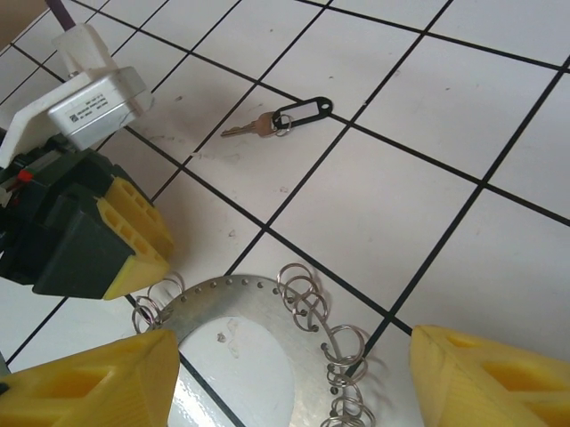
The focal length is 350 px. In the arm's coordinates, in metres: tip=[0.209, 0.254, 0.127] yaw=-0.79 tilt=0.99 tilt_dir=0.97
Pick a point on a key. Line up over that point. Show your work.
Key: pixel (264, 125)
Where the gripper would land: (351, 376)
Error right in the image ≈ -0.049 m
Error up in the image ≈ 0.185 m
Image right, in the arm's axes = (cos(yaw), sin(yaw)) = (cos(-0.79), sin(-0.79)) = (0.704, -0.710)
Image up, in the arm's axes = (-sin(yaw), cos(yaw)) = (0.710, 0.704)
Move = error right × image right + error up × image up = -0.049 × (0.704, -0.710) + 0.185 × (0.710, 0.704) = (0.097, 0.165) m
New position = tip + move = (0.209, 0.254) + (0.097, 0.165) = (0.306, 0.419) m
Length of the move = √(0.097² + 0.165²) = 0.191 m
Lined up already (within 0.02 m)? 0.191 ≥ 0.02, so no
